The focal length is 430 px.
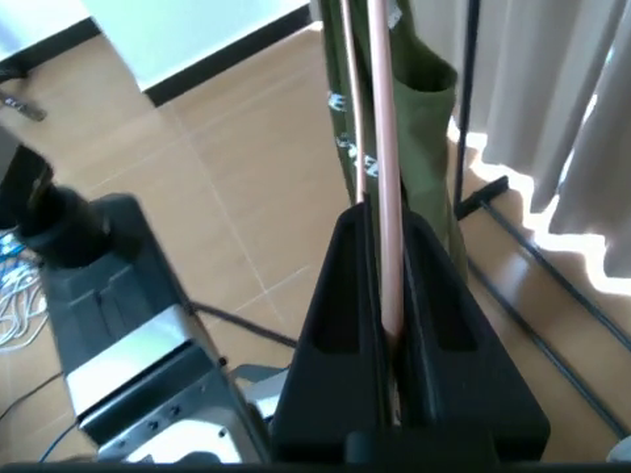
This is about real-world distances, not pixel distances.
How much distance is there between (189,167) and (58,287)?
3.834ft

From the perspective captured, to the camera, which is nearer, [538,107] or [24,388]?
[538,107]

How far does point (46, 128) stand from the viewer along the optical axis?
6.653 feet

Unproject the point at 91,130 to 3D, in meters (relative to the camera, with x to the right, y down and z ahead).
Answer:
(-0.968, -0.458, 1.925)

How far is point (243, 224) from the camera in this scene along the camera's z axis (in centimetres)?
144.0

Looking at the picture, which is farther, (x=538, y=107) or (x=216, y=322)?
(x=216, y=322)

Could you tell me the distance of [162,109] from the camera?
1.856 meters

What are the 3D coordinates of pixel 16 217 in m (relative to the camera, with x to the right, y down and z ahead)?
(-0.296, -0.019, 0.445)

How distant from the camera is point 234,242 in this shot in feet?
4.641

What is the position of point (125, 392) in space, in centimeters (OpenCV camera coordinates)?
(-19.2, 15.8, 44.6)

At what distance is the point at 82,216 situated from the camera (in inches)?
19.96

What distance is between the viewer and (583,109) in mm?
828

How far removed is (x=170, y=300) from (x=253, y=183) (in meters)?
1.057

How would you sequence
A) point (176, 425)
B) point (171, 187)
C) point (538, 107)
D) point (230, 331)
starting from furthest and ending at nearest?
point (171, 187) > point (230, 331) > point (538, 107) > point (176, 425)

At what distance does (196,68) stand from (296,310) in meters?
1.172

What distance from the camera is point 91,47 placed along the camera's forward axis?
2.264 metres

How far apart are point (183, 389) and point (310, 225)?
0.929 meters

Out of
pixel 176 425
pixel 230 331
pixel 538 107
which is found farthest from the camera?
pixel 230 331

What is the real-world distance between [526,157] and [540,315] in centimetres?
40.5

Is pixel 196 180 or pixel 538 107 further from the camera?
pixel 196 180

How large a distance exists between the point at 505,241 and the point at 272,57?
1241mm

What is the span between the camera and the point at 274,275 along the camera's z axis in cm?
131.5

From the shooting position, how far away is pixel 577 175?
0.953 metres
